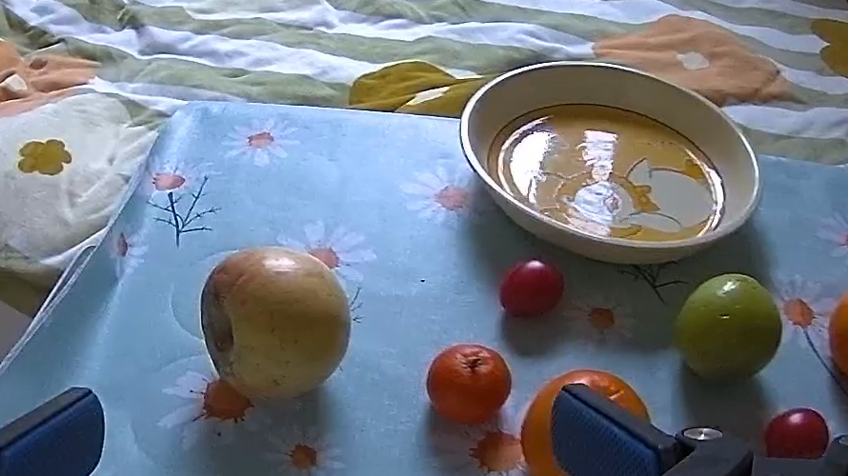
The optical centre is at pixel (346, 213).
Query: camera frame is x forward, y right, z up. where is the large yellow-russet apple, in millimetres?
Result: (300, -22, -39)
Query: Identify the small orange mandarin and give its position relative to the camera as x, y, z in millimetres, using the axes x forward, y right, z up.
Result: (304, 62, -66)
